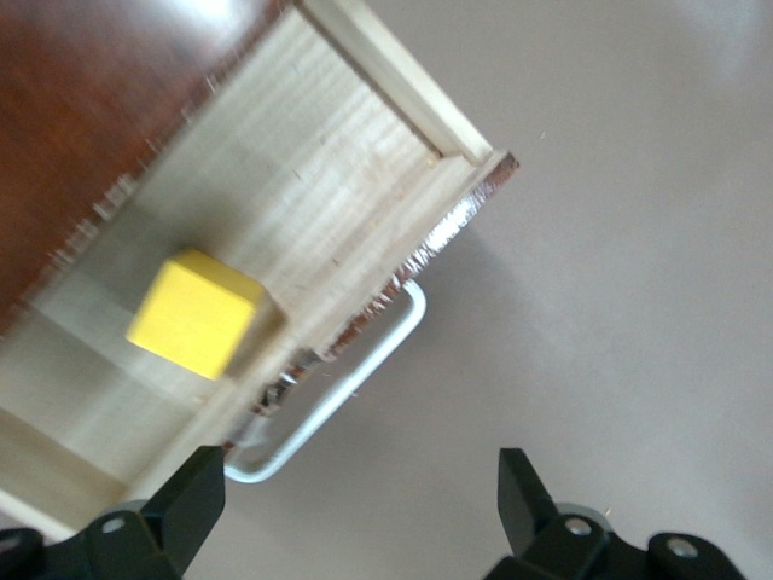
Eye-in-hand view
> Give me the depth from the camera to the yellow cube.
9.7 inches
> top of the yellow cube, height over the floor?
6.6 inches
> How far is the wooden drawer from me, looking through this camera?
11.2 inches
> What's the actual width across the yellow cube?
2.1 inches
